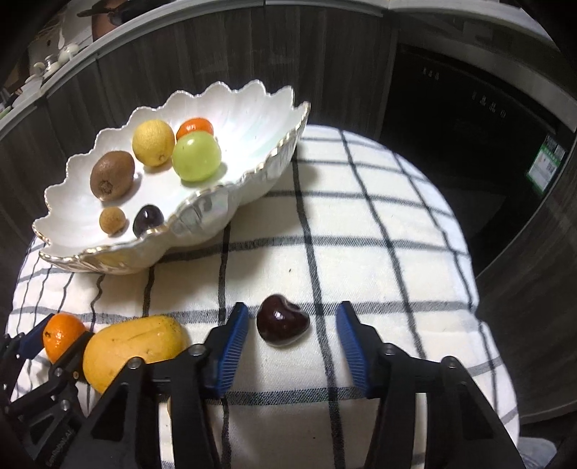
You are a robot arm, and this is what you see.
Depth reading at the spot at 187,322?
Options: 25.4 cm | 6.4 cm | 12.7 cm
12.7 cm
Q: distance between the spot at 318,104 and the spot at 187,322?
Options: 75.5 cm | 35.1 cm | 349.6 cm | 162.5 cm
75.5 cm
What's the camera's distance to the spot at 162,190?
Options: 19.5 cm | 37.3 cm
19.5 cm
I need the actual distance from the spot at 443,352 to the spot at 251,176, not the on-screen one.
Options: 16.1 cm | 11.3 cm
16.1 cm
